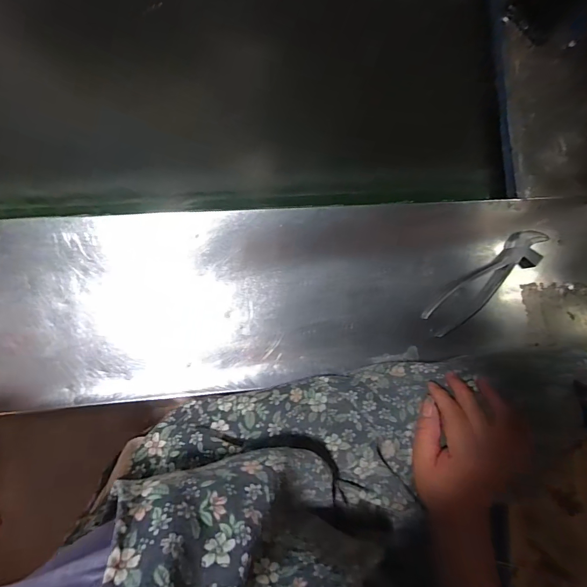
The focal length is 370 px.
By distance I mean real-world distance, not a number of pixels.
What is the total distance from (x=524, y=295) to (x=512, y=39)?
0.36 meters

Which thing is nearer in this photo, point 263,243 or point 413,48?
point 263,243

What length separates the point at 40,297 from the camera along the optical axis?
0.43 metres

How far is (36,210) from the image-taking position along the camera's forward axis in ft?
1.48

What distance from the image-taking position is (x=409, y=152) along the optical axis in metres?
0.68

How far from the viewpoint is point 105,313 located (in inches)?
17.67

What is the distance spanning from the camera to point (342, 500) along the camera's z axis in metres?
0.38

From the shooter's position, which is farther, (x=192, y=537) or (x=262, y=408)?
(x=262, y=408)

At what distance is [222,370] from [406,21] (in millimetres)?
681

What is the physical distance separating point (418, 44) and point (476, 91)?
161 millimetres

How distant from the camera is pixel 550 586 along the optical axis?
915 millimetres

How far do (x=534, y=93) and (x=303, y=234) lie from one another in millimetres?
375

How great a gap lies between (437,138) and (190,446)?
601 mm

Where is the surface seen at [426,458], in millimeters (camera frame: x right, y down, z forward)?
(127, 158, 357)

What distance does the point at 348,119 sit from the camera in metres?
0.77

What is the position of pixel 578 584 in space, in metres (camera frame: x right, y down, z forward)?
(0.634, 0.649, 0.832)

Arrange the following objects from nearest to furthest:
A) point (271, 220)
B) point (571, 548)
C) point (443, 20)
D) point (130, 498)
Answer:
point (130, 498) → point (271, 220) → point (443, 20) → point (571, 548)

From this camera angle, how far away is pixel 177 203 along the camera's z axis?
1.595 feet

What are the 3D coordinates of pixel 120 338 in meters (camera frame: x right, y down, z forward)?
(-0.210, 0.054, 0.452)

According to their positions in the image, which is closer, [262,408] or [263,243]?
[262,408]

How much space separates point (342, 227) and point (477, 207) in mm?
180

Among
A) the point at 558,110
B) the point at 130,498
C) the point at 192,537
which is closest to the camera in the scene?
the point at 192,537

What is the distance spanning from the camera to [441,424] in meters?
0.36
